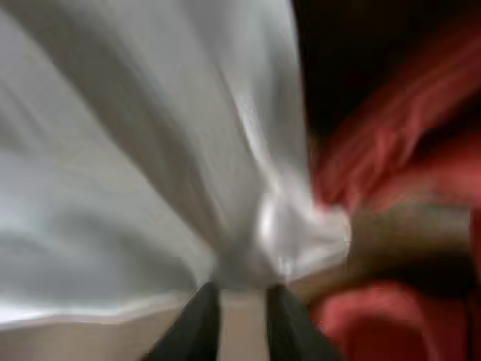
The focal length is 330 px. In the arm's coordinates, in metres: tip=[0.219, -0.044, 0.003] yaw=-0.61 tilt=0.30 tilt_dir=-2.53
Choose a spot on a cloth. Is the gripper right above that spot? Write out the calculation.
Cloth: pixel (276, 236)
Where the gripper would land: (248, 245)
Gap right in the image ≈ 0.009 m
Gap up in the image ≈ 0.005 m
Image right, in the arm's axes = (cos(yaw), sin(yaw)) = (cos(-0.61), sin(-0.61)) = (0.820, -0.573)
Image up, in the arm's axes = (-sin(yaw), cos(yaw)) = (0.573, 0.820)
Move = gap right * image right + gap up * image up = 0.009 * (0.820, -0.573) + 0.005 * (0.573, 0.820) = (0.010, -0.001) m
New position = tip + move = (0.219, -0.044) + (0.010, -0.001) = (0.229, -0.045) m
Length of the move = sqrt(0.010^2 + (-0.001)^2) = 0.010 m
Lined up (within 0.02 m)? 0.010 < 0.02, so yes
